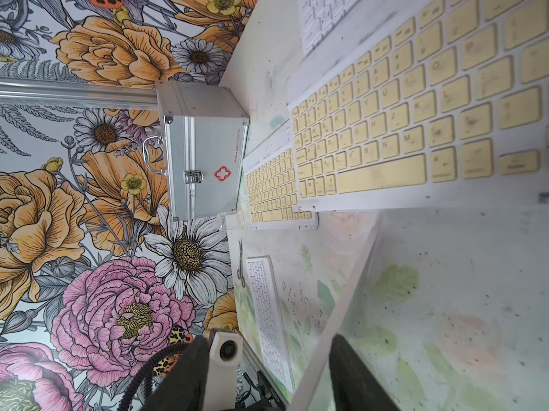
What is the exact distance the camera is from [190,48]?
521 millimetres

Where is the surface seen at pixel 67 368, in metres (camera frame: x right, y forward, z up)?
(-0.544, 0.575, -0.398)

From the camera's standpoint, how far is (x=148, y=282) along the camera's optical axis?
668mm

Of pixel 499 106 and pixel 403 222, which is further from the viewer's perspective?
pixel 403 222

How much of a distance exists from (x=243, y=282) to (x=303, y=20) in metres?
0.55

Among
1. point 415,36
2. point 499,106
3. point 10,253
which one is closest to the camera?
point 499,106

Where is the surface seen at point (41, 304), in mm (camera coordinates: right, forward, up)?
(-587, 557, -233)

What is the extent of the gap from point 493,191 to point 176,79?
70.0 centimetres

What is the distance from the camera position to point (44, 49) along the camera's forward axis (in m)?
0.47

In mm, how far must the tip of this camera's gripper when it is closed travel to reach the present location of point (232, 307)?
756

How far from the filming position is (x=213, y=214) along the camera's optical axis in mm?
587

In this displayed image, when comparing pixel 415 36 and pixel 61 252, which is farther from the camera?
pixel 61 252

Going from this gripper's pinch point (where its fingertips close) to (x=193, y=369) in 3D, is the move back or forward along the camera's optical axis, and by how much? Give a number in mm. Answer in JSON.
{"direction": "back", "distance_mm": 20}

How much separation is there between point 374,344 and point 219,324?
0.63 m

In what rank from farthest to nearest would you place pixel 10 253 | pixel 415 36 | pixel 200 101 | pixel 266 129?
1. pixel 10 253
2. pixel 200 101
3. pixel 266 129
4. pixel 415 36

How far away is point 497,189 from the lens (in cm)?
12.7

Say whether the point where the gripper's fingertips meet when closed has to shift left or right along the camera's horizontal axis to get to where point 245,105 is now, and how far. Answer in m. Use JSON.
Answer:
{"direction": "left", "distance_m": 0.059}

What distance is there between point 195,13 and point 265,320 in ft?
1.95

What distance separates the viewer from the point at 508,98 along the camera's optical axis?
0.394ft

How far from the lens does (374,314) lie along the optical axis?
9.60 inches

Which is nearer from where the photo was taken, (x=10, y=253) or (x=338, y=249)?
(x=338, y=249)

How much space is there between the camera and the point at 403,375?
0.22m

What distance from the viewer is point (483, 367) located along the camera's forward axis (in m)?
0.16

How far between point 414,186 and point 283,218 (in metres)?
0.24

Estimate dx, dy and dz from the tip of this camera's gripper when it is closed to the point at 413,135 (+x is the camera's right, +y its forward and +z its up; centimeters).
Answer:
(9.6, 6.8, 9.9)

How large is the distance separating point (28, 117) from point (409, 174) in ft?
2.70

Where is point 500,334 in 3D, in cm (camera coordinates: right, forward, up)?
(15.0, 15.2, -8.0)
